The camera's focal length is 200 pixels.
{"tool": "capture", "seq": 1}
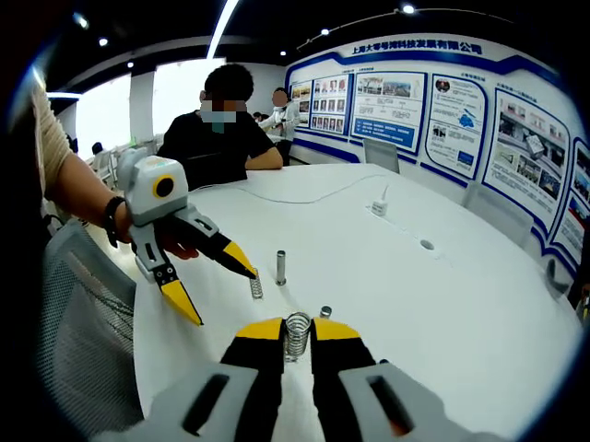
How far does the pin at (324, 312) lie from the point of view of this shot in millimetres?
I'd say 180 millimeters.
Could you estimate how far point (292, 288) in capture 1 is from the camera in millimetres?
Estimated at 278 millimeters.
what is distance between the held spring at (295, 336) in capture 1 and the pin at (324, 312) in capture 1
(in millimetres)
About 73 millimeters apart.
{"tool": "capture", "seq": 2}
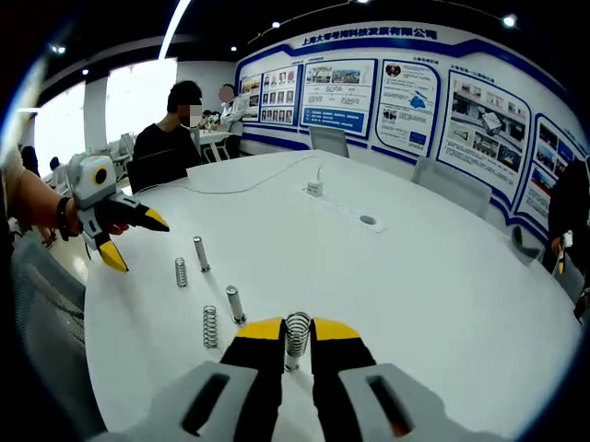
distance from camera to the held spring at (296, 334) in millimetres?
Its depth is about 113 millimeters.
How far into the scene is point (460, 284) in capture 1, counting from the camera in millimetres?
279 millimeters, roughly.
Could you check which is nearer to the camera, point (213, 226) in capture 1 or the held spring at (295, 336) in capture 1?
The held spring at (295, 336) in capture 1, I think.
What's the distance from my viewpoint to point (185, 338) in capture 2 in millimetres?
166 millimeters or so.
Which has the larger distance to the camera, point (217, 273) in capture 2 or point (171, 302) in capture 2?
Point (217, 273) in capture 2, by depth.
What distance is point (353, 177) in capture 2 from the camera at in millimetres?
I'd estimate 730 millimeters.
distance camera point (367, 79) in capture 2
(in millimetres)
Around 1696 millimeters.
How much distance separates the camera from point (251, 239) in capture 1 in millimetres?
375 millimeters.
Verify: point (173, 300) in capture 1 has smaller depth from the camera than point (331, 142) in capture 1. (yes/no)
Yes
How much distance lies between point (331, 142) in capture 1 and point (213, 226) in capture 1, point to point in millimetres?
Close to 3444 millimeters.
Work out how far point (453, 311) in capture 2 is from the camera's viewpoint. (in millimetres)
Close to 214 millimeters.
